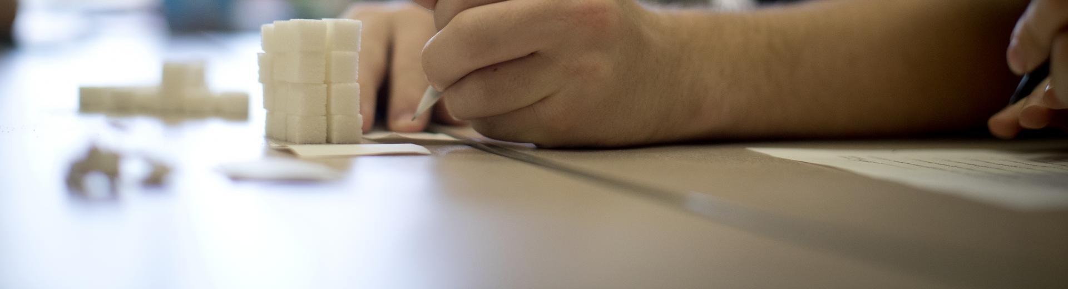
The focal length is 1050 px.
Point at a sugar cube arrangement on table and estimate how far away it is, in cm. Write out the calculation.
Pixel: (166, 97)
Edges: (80, 97), (247, 95)
Apparent span = sqrt((247 - 80)^2 + (97 - 95)^2) = 167 px
True span: about 9.8 cm
Distance from the camera = focal length * true span / apparent span = 1050 * 9.8 / 167 = 61.6 cm
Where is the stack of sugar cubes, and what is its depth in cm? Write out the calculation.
Pixel: (312, 81)
Edges: (307, 19), (317, 143)
Apparent span = sqrt((317 - 307)^2 + (143 - 19)^2) = 124 px
True span: about 5.5 cm
Distance from the camera = focal length * true span / apparent span = 1050 * 5.5 / 124 = 46.6 cm
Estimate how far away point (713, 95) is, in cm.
53.2
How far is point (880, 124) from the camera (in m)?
0.587
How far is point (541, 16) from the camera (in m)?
0.452
